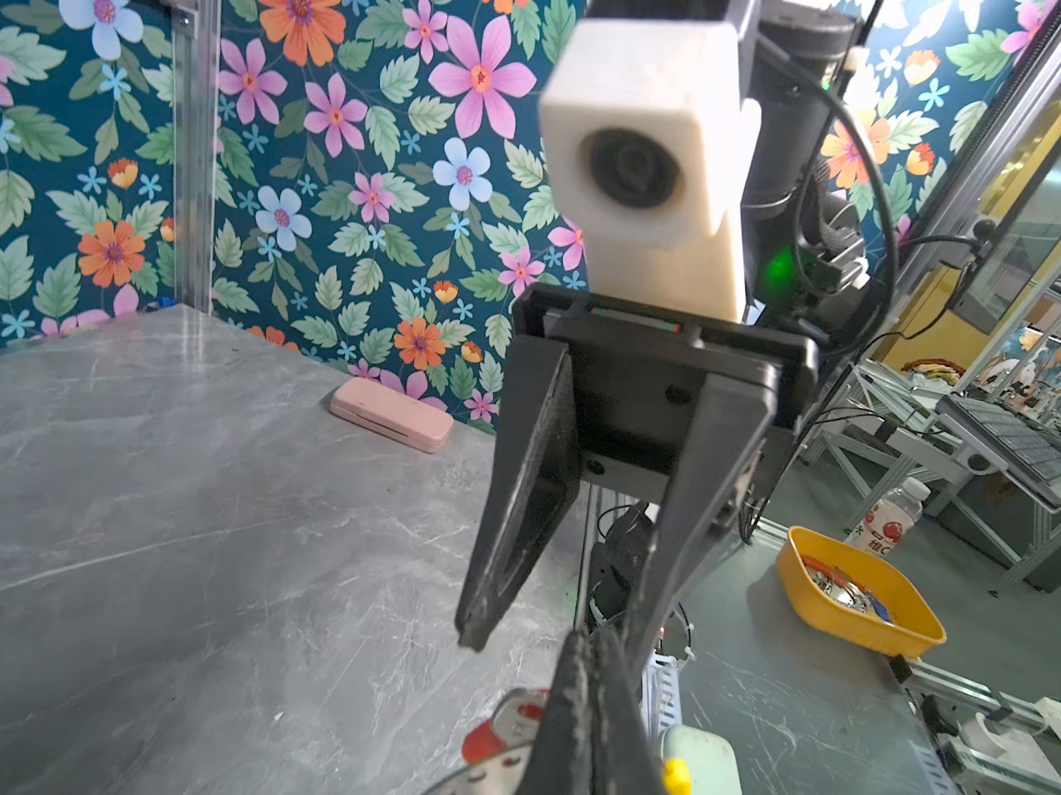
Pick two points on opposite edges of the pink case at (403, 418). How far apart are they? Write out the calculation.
True size ≈ 16.8 cm
Edge pixels: (336, 390), (447, 437)
Size in pixels = √((447 − 336)² + (437 − 390)²) = 121 px
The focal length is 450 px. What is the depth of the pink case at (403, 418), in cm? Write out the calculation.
Depth = focal length × true size ÷ size in pixels = 450 × 16.8 ÷ 121 = 62.5 cm
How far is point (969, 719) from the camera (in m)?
0.67
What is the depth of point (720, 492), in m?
0.12
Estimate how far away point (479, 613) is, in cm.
11.5
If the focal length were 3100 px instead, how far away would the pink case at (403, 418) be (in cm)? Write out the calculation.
Depth = focal length × true size ÷ size in pixels = 3100 × 16.8 ÷ 121 = 430.4 cm
